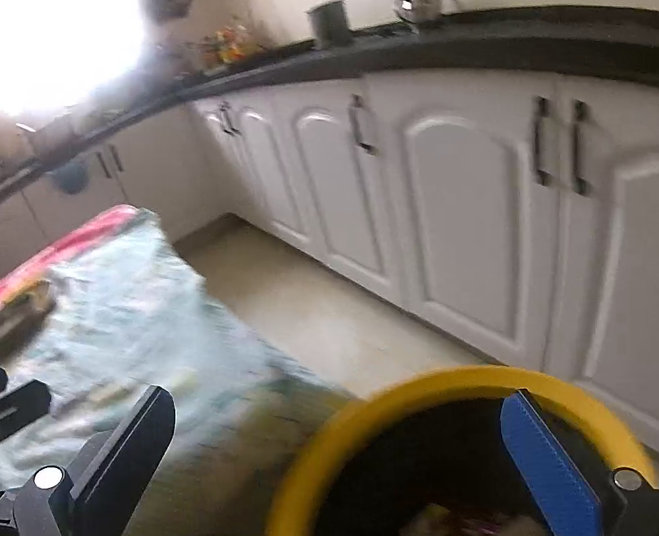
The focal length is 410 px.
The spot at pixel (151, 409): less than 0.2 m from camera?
Yes
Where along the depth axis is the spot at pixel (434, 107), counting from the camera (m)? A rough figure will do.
0.61 m from the camera.
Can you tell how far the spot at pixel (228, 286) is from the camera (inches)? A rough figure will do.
The depth is 60 in.
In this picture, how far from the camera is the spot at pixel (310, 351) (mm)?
Estimated at 1141 mm.
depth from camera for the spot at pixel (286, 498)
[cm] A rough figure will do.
26 cm.
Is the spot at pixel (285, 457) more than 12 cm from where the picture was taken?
Yes
